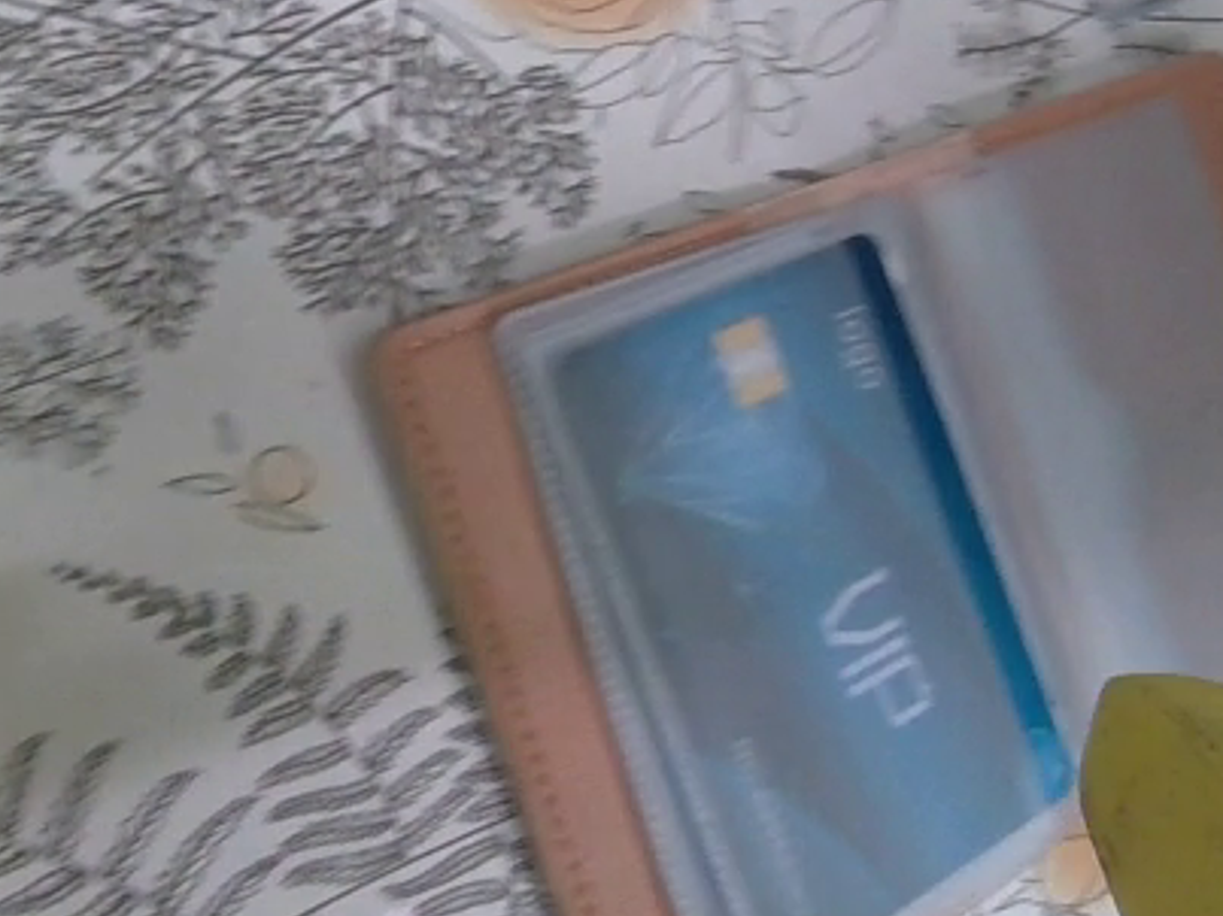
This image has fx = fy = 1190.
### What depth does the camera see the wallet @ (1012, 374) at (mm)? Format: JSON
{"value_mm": 176}

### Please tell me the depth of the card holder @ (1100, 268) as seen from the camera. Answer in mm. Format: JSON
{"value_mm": 185}

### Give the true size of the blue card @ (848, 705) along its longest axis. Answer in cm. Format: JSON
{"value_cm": 8.6}

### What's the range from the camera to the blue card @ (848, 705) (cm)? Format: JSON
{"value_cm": 15.7}

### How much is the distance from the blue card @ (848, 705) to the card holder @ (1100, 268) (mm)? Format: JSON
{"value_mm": 81}

